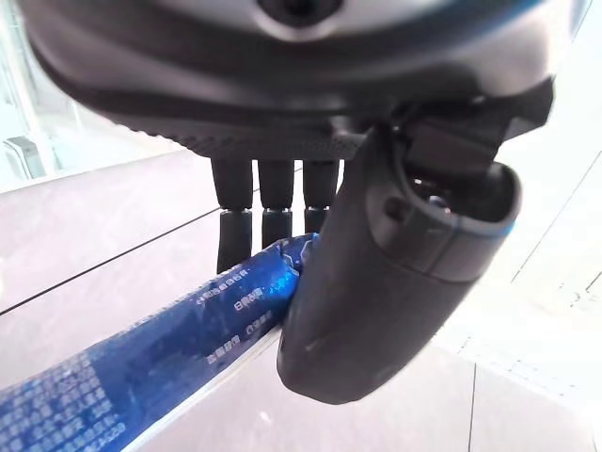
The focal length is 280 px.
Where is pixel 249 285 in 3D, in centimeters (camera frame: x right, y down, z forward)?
(-1.9, 1.8, 10.0)

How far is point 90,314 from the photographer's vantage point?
15.53 inches

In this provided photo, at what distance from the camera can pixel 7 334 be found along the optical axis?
0.350 m

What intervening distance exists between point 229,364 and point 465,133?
0.086m

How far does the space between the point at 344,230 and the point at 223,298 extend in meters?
0.054

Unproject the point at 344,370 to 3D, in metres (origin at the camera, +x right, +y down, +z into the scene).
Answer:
(0.011, 0.035, 0.074)

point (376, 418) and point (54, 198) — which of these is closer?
point (376, 418)

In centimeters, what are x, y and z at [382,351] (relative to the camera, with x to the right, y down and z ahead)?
(1.9, 2.8, 6.8)

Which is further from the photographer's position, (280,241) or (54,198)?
(54,198)

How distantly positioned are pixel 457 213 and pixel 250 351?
0.243 feet

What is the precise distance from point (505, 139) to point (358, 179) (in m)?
0.027

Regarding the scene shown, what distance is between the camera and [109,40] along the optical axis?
1.74 inches

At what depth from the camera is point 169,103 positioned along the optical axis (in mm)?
51

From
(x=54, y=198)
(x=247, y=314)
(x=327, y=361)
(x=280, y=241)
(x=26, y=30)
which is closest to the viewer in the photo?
(x=26, y=30)

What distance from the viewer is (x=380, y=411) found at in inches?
14.63

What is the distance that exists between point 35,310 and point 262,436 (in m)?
0.344

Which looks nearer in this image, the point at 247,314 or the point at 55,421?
the point at 55,421

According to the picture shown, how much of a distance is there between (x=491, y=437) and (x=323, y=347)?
46.5 cm

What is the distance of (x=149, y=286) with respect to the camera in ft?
1.476

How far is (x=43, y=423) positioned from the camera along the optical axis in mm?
64

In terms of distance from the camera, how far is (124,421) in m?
0.071

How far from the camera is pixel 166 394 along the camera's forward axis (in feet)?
0.256

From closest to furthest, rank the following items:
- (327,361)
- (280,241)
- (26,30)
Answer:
1. (26,30)
2. (327,361)
3. (280,241)
